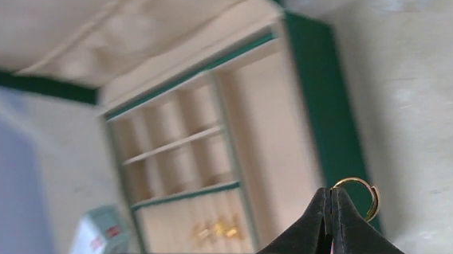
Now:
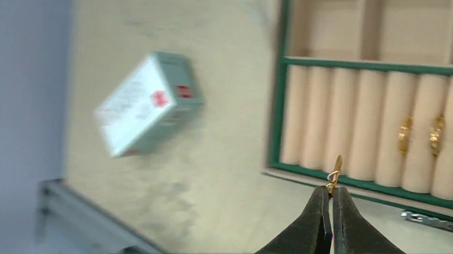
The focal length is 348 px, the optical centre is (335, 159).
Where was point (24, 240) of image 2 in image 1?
out of view
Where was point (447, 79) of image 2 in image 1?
[204, 195]
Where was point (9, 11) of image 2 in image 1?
out of view
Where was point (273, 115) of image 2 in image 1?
[140, 241]
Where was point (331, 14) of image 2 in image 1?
[153, 167]
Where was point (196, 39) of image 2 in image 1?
[113, 191]
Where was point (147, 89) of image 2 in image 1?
[88, 239]
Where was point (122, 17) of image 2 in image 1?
[70, 188]
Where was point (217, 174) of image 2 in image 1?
out of view
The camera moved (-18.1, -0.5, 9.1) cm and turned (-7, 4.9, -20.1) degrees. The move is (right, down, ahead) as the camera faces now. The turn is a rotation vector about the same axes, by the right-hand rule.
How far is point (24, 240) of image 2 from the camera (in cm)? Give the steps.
Match in image 1: out of view, so can't triangulate
Depth ≈ 48.5 cm
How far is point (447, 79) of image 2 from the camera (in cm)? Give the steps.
Match in image 1: (204, 195)
Lens distortion: small
Without the rotation = (204, 195) rotated by (7, -4.9, 20.1) degrees = (172, 99)
Parallax in x = 172 - 447 = -275 px
Pixels from centre = 172 - 335 = -163 px
Depth = (focal length × move right - pixels from centre × move ahead) / parallax = (348 × (-18.1) - (-163) × 9.1) / (-275) = (-6298.8 - (-1483.3)) / (-275) = -4815.5 / (-275) = 17.5 cm
